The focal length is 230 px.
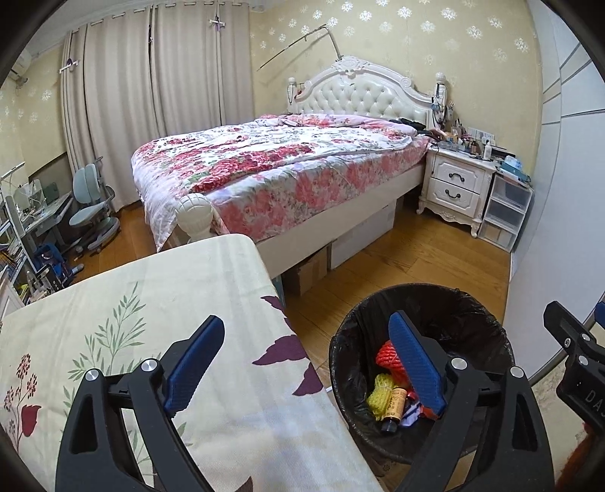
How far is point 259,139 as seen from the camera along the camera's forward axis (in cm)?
103.0

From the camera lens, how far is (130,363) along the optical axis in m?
0.169

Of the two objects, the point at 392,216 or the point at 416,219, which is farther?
the point at 416,219

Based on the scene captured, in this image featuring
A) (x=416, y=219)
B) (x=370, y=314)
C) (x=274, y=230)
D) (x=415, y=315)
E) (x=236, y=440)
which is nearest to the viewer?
(x=236, y=440)

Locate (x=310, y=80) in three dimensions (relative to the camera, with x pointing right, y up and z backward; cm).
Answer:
(7.9, 201.7, -214.8)

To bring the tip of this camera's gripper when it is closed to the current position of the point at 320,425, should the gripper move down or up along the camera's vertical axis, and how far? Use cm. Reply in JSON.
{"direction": "down", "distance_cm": 9.5}

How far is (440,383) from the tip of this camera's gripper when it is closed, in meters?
0.085

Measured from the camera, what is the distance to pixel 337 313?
39.31 inches

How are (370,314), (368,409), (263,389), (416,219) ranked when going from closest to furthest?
(263,389) → (368,409) → (370,314) → (416,219)

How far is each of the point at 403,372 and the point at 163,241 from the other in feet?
1.997

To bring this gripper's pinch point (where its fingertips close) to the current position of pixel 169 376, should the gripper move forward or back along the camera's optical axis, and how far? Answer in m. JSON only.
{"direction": "back", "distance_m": 0.066}

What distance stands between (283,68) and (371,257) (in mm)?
2766

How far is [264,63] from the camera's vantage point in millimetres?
2354

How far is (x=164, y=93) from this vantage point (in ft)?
6.001

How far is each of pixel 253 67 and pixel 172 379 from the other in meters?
3.638

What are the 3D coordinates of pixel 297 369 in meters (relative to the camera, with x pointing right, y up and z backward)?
(-0.006, -0.099, -0.182)

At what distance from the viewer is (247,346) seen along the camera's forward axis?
7.84 inches

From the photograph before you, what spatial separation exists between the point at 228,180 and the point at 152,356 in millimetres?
528

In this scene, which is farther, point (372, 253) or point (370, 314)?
point (372, 253)

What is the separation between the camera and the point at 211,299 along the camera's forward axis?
24.6 centimetres

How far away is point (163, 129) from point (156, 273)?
272.4 centimetres

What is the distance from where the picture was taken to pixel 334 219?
96.1 centimetres

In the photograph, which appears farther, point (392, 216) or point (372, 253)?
point (392, 216)

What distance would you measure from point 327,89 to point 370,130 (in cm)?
118.1

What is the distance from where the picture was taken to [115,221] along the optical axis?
5.797 feet

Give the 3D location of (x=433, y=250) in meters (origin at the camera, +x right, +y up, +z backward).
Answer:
(0.829, 0.027, -1.322)

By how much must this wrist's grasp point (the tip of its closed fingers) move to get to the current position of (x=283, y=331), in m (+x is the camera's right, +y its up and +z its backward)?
(-0.019, -0.040, -0.085)
